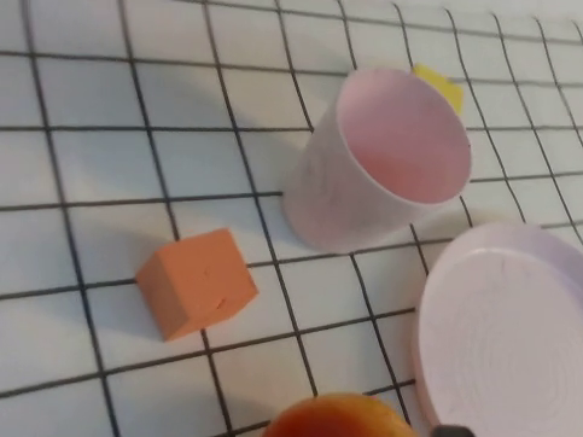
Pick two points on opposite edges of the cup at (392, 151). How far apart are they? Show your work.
Real size: about 10.2 cm
Opposite edges: (329, 251), (434, 88)
Size in pixels = sqrt((434 - 329)^2 + (251 - 88)^2) = 194 px
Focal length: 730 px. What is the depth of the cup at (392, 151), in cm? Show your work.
Depth = focal length * real size / size in pixels = 730 * 10.2 / 194 = 38.4 cm
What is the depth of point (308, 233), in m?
0.391
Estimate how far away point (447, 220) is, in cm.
46.6
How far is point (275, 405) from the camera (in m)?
0.358
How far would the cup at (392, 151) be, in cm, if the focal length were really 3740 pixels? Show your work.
Depth = focal length * real size / size in pixels = 3740 * 10.2 / 194 = 196.6 cm
